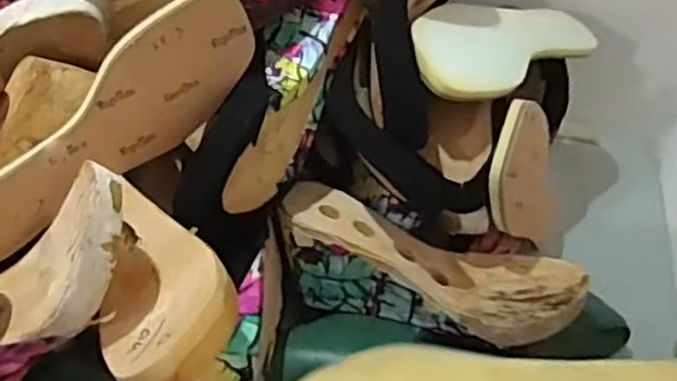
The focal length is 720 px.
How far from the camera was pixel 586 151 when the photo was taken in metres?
0.807

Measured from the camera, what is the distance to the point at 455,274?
1.954 ft

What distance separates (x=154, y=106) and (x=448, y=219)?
0.249 metres

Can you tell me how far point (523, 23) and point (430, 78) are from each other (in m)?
0.142

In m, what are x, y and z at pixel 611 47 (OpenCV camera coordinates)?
(0.256, -0.140, 0.747)

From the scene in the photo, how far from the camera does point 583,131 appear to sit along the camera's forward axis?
2.734ft

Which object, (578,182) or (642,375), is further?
(578,182)

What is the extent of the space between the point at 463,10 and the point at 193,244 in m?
0.306

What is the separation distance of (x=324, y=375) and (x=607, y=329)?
0.306 metres

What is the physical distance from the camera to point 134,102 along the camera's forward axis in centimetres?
45.7

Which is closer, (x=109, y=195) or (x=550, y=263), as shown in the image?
(x=109, y=195)

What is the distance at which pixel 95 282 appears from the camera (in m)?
0.385

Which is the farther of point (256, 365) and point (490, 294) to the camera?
point (490, 294)

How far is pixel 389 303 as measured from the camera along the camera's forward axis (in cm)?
56.9

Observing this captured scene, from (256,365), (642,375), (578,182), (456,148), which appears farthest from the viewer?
(578,182)

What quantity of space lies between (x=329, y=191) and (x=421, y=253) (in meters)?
0.086

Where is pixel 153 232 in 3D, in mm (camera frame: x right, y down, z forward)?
(-120, 28, 459)

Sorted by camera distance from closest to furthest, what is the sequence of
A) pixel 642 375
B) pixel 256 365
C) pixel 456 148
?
pixel 642 375 → pixel 256 365 → pixel 456 148

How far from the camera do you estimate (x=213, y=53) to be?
475mm

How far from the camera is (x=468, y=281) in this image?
59.3cm

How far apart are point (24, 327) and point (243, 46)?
9.01 inches

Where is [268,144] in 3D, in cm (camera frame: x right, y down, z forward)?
(-4.8, -3.1, 49.1)

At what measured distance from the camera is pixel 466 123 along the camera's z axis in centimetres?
56.7
